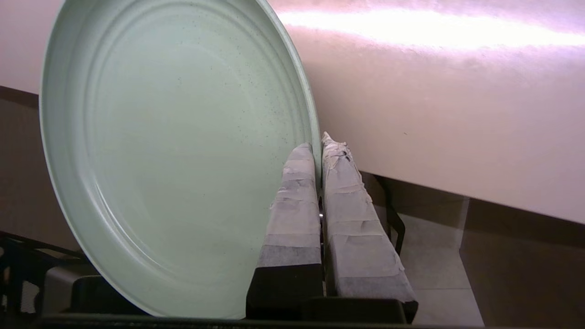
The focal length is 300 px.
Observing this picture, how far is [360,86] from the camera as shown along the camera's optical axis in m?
0.204

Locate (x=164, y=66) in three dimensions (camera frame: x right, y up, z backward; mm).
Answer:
(-72, 57, -168)

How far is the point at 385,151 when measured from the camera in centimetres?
20.6

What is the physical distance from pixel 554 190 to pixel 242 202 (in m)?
0.184

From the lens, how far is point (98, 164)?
0.652 ft

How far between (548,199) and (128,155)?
262mm

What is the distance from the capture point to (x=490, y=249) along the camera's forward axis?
685 mm

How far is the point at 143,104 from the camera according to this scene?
0.180 metres

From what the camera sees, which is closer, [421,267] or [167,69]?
[167,69]

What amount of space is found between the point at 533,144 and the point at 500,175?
25mm

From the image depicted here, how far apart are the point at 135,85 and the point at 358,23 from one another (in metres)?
0.148

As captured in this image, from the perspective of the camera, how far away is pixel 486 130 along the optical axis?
181 millimetres

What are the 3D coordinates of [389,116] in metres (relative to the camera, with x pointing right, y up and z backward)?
(0.066, 0.034, -0.201)

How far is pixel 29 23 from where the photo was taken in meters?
0.318

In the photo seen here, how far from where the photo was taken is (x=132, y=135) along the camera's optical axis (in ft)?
0.617

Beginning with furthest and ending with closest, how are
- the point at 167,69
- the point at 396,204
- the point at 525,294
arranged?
1. the point at 396,204
2. the point at 525,294
3. the point at 167,69

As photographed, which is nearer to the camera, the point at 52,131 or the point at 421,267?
the point at 52,131

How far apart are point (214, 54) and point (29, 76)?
313 millimetres

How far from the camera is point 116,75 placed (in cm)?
17.9

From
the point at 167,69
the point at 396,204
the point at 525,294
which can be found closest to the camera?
the point at 167,69

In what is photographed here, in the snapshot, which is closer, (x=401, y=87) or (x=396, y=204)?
(x=401, y=87)

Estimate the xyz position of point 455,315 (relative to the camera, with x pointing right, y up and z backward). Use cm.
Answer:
(60.0, -54.1, -107.4)

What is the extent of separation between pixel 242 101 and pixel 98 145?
4.36 inches
